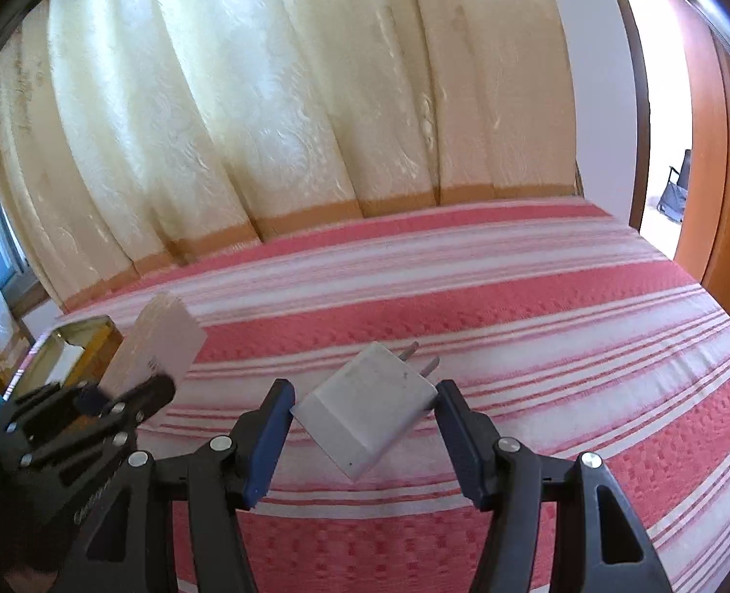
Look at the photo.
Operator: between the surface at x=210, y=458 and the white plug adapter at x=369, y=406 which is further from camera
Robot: the white plug adapter at x=369, y=406
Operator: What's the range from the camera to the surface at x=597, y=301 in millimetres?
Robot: 169 mm
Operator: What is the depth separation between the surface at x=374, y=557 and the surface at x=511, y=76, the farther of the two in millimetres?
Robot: 189 mm
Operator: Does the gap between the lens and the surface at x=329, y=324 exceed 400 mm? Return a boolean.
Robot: false
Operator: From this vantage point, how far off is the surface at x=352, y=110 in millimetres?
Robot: 316 mm
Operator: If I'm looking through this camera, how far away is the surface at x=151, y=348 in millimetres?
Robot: 125 mm
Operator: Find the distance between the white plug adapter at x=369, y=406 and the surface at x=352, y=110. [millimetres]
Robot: 344 mm
